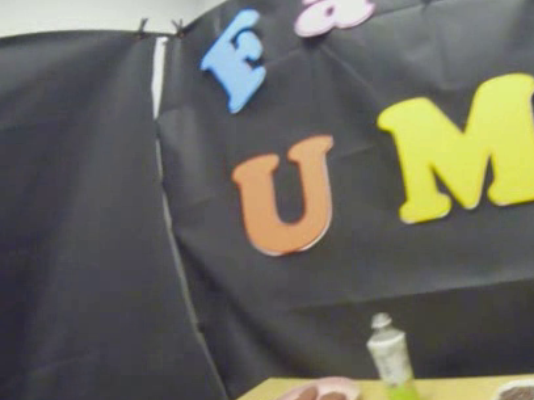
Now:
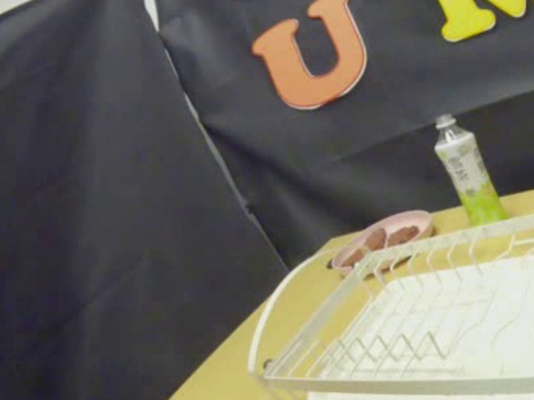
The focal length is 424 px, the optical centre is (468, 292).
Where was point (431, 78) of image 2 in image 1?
[382, 254]
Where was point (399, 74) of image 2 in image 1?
[355, 243]
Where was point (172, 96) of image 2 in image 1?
[152, 195]
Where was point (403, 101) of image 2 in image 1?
[354, 271]
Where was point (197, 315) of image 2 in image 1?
out of view
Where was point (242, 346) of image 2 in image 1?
out of view
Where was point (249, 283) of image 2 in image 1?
[187, 396]
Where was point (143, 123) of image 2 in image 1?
[126, 219]
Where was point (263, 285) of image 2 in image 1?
out of view
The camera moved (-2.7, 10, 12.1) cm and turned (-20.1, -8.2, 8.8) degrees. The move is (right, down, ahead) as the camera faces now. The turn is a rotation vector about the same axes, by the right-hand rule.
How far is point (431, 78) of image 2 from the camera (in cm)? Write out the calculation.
Match in image 1: (382, 254)
Lens distortion: too large to triangulate
Depth ≈ 73.2 cm
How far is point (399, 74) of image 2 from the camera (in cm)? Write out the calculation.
Match in image 1: (355, 243)
Lens distortion: too large to triangulate
Depth ≈ 74.2 cm
